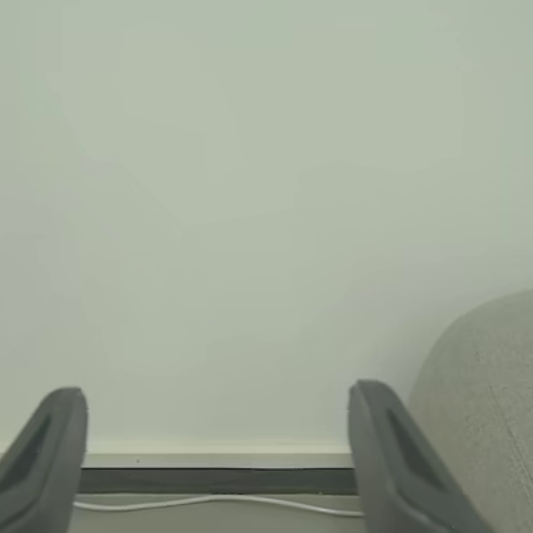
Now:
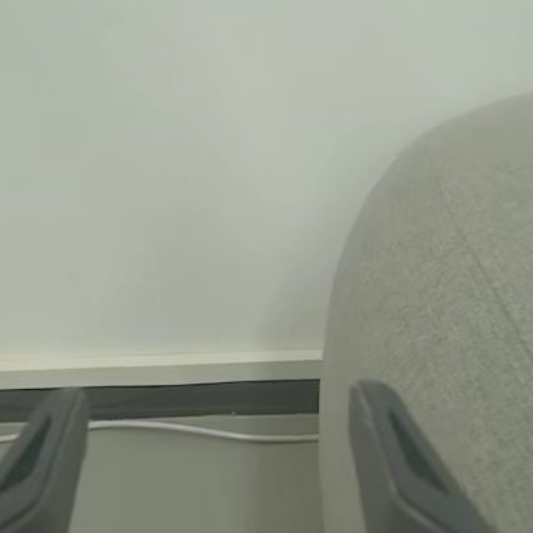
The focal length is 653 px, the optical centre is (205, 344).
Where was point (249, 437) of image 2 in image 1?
[336, 512]
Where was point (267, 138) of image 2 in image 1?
[359, 294]
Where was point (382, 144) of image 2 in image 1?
[441, 300]
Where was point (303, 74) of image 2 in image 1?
[385, 255]
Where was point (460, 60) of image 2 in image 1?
[496, 247]
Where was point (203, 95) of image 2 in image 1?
[315, 266]
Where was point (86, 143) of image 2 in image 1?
[231, 295]
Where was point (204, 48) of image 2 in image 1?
[318, 237]
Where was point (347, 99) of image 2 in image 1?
[416, 271]
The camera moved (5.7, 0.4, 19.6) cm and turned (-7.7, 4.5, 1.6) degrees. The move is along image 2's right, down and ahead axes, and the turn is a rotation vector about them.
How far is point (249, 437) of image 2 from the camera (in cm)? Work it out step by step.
In image 1: (336, 512)
Lens distortion: small
Corrected for the turn = (336, 512) rotated by (7.7, -4.5, -1.6) degrees = (284, 417)
Disparity in x = 284 − 249 = 35 px
Pixels from centre = 284 − 205 = 79 px
Depth = (focal length × move right − pixels from centre × move ahead) / disparity = (653 × 5.7 − 79 × 19.6) / 35 = (3722.1 − 1548.4) / 35 = 2173.7 / 35 = 62.1 cm
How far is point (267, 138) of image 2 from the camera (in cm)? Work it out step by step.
In image 1: (359, 294)
Lens distortion: small
Corrected for the turn = (359, 294) rotated by (7.7, -4.5, -1.6) degrees = (305, 202)
Disparity in y = 202 − 138 = 64 px
Pixels from centre = 202 − 344 = -142 px
Depth = (focal length × move down − pixels from centre × move ahead) / disparity = (653 × 0.4 − (-142) × 19.6) / 64 = (261.2 − (-2783.2)) / 64 = 3044.4 / 64 = 47.6 cm
